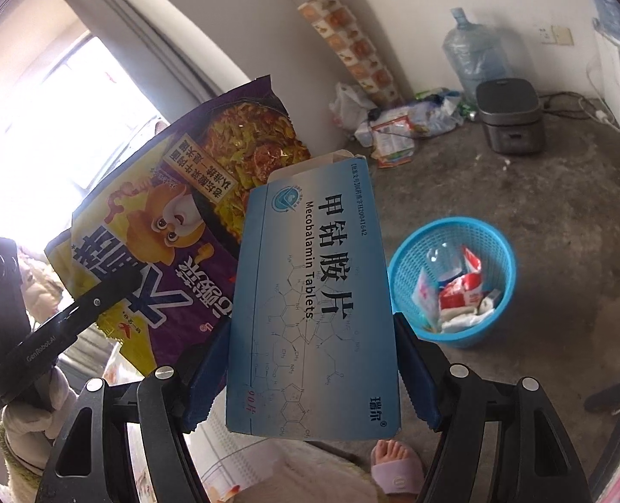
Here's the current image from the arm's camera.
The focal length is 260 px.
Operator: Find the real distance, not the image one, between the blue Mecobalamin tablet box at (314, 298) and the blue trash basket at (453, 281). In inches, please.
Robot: 17.0 in.
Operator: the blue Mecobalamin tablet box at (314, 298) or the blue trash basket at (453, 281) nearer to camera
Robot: The blue Mecobalamin tablet box.
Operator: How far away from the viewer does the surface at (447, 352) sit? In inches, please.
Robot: 21.0 in.
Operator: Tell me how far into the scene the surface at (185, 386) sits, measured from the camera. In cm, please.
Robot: 7.1 cm.
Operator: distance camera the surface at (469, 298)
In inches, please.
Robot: 16.3 in.
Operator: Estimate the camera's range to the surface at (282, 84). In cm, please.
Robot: 109.8 cm.
